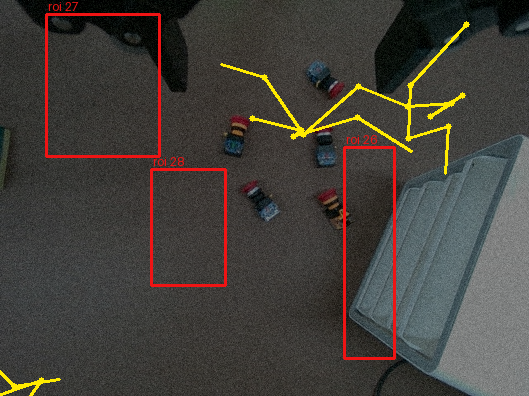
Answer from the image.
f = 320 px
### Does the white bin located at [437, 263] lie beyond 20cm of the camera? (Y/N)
Y

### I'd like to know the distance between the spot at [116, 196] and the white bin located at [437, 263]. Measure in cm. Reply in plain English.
The distance is about 55.5cm.

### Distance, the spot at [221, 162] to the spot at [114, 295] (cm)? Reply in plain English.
Estimated: 32.1cm.

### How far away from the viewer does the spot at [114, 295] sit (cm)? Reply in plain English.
59.2cm from the camera.

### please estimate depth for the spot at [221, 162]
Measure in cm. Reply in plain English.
I'd estimate 63.6cm.

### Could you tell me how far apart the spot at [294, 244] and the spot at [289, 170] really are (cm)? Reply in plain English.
approx 14.6cm

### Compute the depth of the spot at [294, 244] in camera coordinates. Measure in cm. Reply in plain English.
Estimated at 61.5cm.

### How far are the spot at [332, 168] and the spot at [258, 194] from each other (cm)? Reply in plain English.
16.0cm

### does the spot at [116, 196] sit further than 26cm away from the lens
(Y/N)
Y

